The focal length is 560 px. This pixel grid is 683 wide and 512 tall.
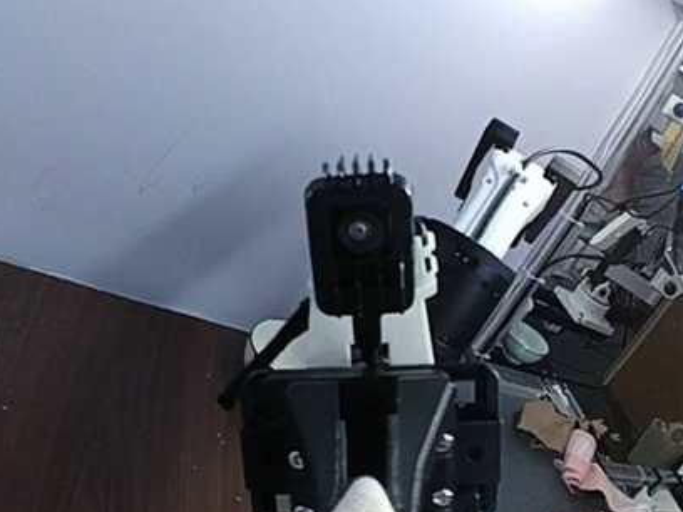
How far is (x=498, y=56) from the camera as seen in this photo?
28.51 inches

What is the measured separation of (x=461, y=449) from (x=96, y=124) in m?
0.669

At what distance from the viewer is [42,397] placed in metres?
0.543

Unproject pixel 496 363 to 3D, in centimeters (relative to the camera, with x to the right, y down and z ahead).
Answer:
(30.5, 21.0, 106.7)

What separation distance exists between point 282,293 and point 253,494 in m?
0.657

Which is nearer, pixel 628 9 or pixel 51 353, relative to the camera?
pixel 51 353

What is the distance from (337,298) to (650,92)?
777 millimetres

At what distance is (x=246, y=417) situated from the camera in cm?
21.9

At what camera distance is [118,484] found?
0.499m

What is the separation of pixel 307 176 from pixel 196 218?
0.168 metres

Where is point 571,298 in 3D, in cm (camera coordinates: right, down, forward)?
(62.3, 10.8, 144.0)

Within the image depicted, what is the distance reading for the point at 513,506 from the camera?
70.9 cm

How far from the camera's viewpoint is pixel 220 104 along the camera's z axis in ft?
2.337

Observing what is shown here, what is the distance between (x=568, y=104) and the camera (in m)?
0.771

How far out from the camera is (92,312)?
696mm

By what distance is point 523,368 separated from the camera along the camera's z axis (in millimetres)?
1074

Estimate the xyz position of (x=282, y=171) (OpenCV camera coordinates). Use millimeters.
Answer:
(-82, -117, 771)

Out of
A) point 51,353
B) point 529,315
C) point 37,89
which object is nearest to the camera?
point 51,353

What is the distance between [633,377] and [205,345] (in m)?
2.933

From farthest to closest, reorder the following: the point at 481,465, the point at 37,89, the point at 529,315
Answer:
the point at 529,315 → the point at 37,89 → the point at 481,465

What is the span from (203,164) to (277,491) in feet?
1.981

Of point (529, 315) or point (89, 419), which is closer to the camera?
point (89, 419)

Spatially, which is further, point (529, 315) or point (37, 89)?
point (529, 315)
